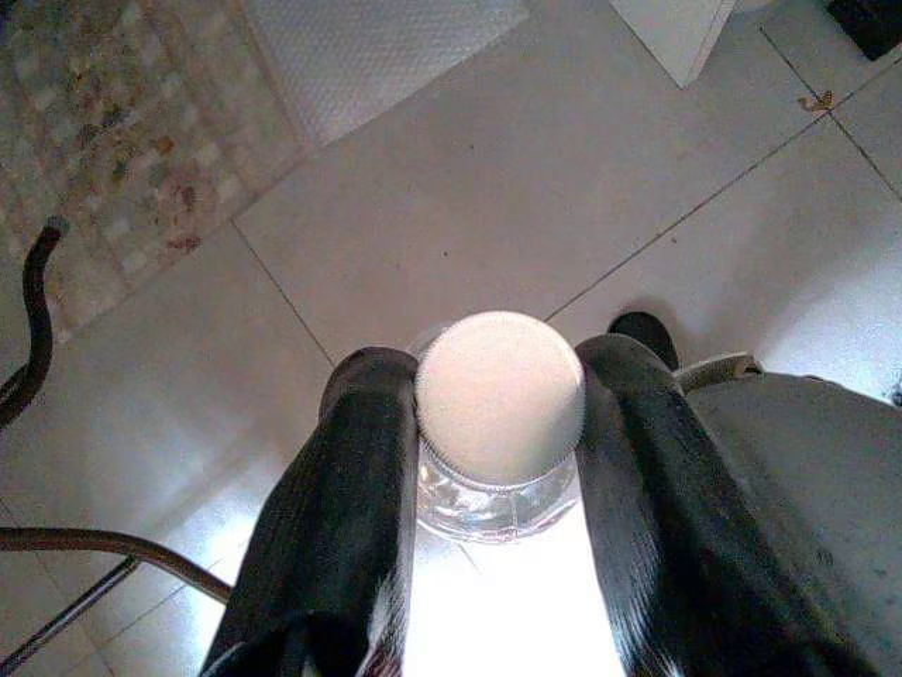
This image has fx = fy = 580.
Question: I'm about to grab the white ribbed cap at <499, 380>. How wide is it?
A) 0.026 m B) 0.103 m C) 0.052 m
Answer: A

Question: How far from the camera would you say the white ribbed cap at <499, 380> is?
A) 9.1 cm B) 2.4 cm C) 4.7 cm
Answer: A

